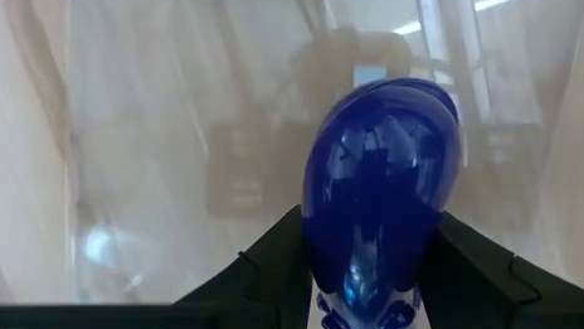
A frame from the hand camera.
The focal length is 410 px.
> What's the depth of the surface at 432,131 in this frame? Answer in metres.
About 0.077 metres.
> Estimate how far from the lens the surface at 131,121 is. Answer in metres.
About 0.131 metres.
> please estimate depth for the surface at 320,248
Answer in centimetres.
About 8.3 centimetres.
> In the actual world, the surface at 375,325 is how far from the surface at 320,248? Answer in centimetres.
About 2.1 centimetres.
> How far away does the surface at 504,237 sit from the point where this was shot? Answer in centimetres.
About 12.2 centimetres.
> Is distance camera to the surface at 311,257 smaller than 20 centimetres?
Yes.
